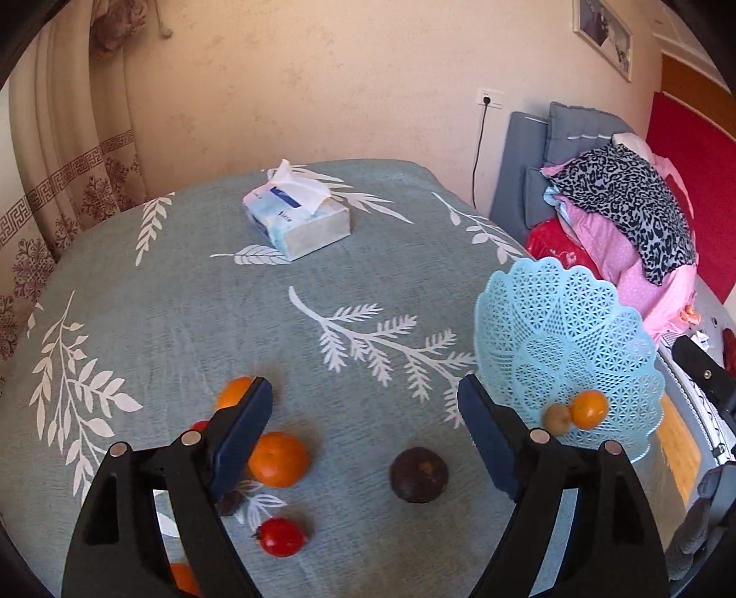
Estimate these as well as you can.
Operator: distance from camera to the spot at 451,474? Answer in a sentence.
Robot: The distance between the lens and the spot at 451,474 is 17.0 cm.
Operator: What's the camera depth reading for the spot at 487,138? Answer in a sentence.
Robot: Relative to the camera, the spot at 487,138 sits at a depth of 117.3 cm.
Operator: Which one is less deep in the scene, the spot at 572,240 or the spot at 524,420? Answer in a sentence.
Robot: Out of the spot at 572,240 and the spot at 524,420, closest to the camera is the spot at 524,420.
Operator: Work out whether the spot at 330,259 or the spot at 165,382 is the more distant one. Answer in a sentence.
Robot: Given the spot at 330,259 and the spot at 165,382, the farther one from the lens is the spot at 330,259.
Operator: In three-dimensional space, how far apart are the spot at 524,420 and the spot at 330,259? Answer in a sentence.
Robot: In the real scene, the spot at 524,420 and the spot at 330,259 are separated by 25.9 cm, point to point.
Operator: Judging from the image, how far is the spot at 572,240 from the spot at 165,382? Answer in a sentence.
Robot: From the spot at 572,240 to the spot at 165,382 it is 150.5 cm.
